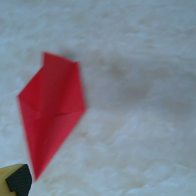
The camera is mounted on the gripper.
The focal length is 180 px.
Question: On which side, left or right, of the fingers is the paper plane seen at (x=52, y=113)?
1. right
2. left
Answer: 2. left

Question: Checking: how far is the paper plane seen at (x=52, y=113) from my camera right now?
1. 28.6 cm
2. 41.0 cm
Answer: 1. 28.6 cm

